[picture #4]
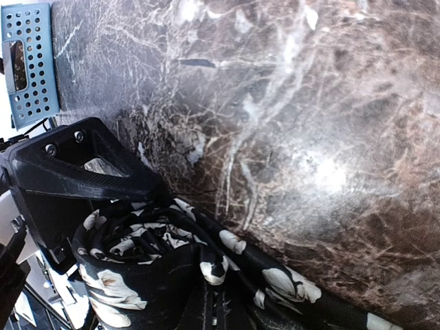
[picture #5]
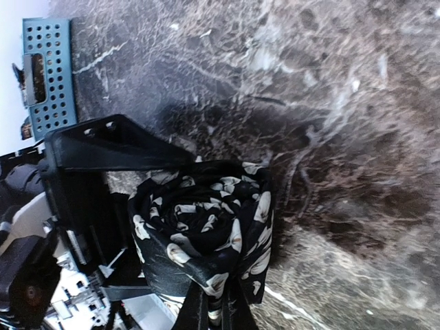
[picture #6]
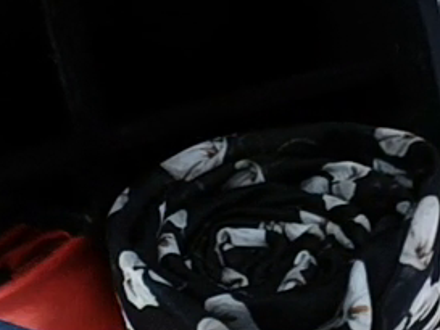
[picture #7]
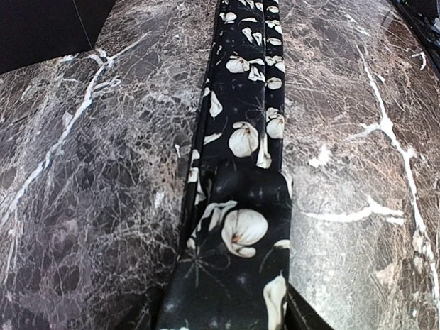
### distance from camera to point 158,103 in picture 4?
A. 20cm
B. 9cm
B. 9cm

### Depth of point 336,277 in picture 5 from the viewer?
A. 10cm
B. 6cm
A. 10cm

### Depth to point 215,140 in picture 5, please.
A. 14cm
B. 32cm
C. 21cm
A. 14cm

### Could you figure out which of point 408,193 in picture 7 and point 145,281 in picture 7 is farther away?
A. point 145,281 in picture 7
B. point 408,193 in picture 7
B. point 408,193 in picture 7

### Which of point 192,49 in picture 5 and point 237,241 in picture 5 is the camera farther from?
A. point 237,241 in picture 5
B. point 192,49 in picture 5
B. point 192,49 in picture 5

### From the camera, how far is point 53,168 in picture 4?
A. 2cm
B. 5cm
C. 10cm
C. 10cm

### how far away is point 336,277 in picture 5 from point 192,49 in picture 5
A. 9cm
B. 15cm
B. 15cm

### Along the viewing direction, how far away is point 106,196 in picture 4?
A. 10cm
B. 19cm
A. 10cm

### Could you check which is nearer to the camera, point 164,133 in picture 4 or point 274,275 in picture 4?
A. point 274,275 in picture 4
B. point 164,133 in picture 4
A. point 274,275 in picture 4

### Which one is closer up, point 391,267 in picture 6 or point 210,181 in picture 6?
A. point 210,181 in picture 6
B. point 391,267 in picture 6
B. point 391,267 in picture 6

